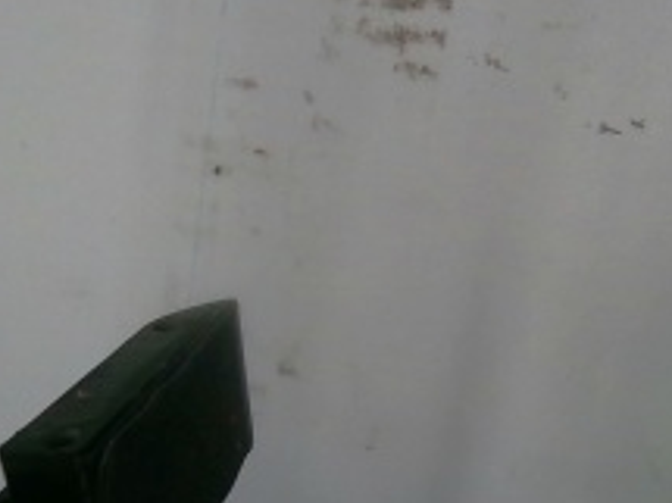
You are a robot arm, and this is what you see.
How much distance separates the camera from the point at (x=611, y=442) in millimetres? 233
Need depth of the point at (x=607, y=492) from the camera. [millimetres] 235
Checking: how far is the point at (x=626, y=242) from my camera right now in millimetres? 223
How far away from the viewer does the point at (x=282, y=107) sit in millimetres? 245
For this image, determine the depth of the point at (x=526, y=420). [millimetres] 239
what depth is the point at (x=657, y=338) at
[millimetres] 224
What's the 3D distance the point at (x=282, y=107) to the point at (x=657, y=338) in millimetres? 155
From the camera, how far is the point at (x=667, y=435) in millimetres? 228
